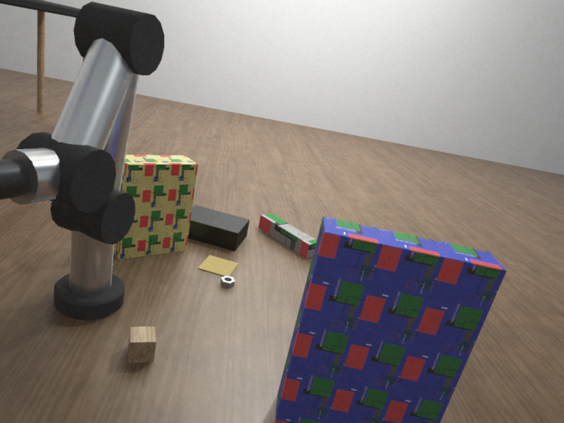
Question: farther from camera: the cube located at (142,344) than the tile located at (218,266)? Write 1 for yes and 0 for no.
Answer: 0

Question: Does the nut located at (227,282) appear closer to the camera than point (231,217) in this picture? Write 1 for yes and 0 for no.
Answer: 1

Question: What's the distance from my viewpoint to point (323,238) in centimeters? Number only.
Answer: 50.9

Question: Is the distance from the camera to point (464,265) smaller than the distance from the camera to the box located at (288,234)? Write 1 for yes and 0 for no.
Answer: 1

